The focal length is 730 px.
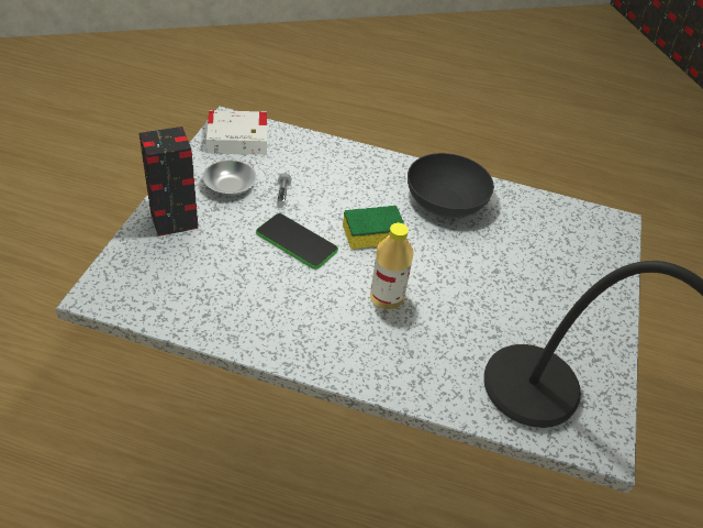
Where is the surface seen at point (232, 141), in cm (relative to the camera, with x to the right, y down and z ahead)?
(-25.1, -25.8, 154.1)

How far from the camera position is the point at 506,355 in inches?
48.14

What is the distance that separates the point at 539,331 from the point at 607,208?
41.4 cm

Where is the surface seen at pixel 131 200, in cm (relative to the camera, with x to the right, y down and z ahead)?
(-82.1, -23.6, 273.6)

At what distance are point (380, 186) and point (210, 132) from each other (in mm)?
379

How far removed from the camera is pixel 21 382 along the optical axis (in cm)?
215.2

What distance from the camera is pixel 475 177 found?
1531 millimetres

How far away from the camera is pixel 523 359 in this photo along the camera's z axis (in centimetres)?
122.1

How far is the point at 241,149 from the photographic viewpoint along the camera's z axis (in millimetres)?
1557

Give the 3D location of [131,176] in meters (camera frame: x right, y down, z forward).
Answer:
(-0.850, -0.337, 2.831)

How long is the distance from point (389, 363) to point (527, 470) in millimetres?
1070

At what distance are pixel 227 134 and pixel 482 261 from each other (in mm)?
600

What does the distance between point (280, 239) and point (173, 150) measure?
26.2 cm

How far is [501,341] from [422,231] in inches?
11.63

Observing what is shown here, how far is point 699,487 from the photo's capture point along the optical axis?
209.3 centimetres

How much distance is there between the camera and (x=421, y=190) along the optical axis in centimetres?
152.0

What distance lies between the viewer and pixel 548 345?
1115 millimetres

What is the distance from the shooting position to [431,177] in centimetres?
154.3
